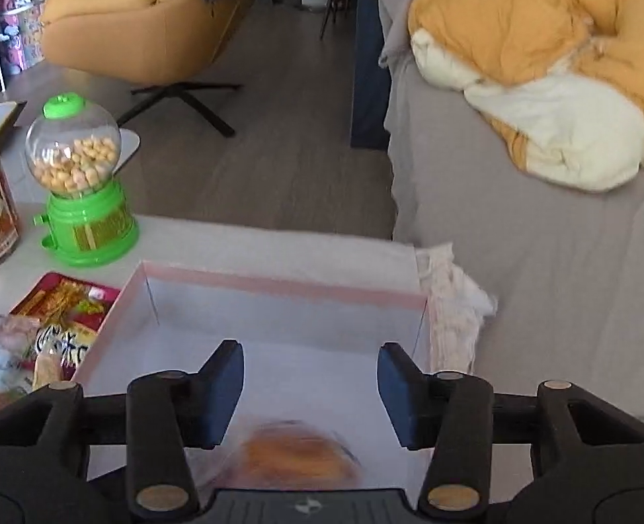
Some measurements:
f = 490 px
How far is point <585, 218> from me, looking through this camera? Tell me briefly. The camera depth at point <585, 218> is 61.9 centimeters.
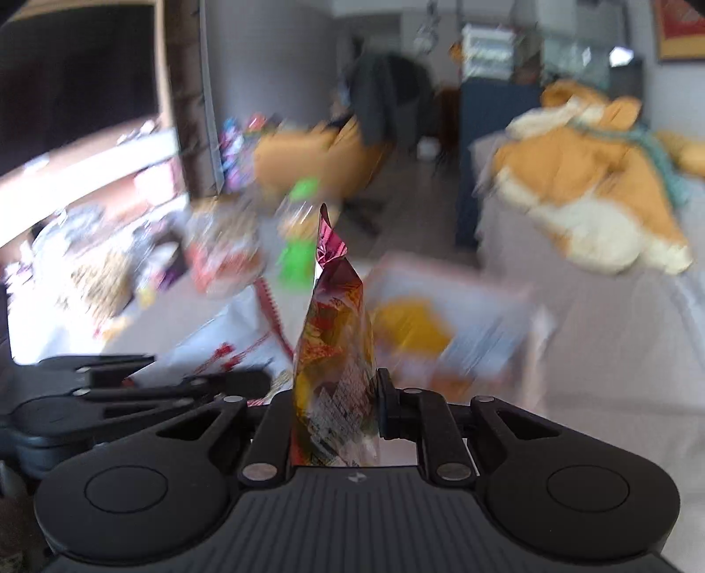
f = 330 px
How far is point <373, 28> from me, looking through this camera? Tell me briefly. The camera depth at point <373, 28> is 413.6 centimeters.
